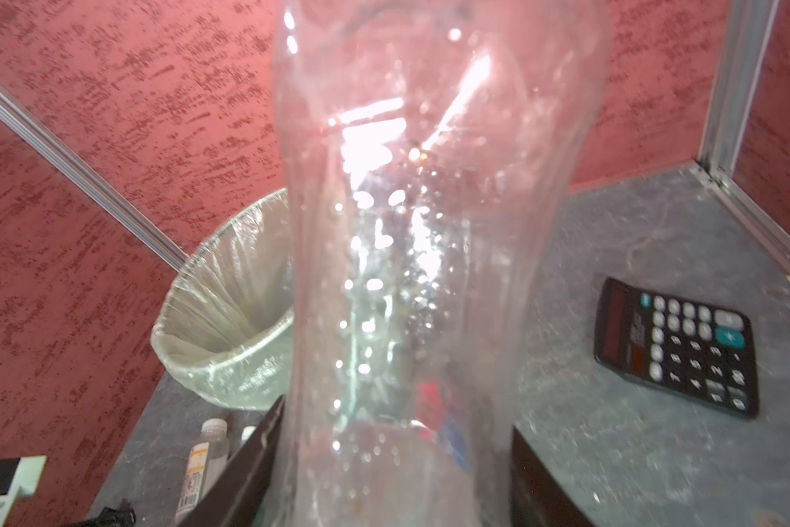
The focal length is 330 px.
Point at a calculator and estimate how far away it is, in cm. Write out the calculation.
Pixel: (677, 346)
Opposite edges: (669, 391), (693, 301)
Apparent span = sqrt((693 - 669)^2 + (391 - 301)^2) = 93 px
Real span: about 11.5 cm
Distance = focal length * real span / apparent span = 330 * 11.5 / 93 = 40.8 cm
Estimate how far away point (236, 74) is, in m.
0.566
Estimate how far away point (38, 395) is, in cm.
62.6
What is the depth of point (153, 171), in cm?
74.2
